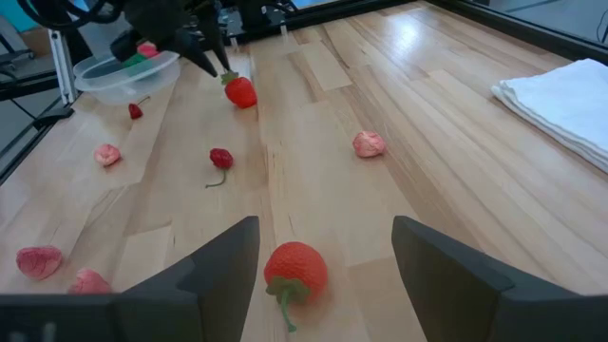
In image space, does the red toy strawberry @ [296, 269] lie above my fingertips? No.
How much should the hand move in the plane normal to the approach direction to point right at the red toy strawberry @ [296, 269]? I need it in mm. Shift 13mm to the left and 64mm down.
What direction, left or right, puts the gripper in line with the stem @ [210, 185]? For the stem @ [210, 185], it's left.
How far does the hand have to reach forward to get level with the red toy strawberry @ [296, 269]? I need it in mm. 58mm forward.
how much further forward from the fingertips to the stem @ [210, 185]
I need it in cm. I'd say 19.0cm.
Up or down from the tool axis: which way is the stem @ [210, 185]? You'd move down.
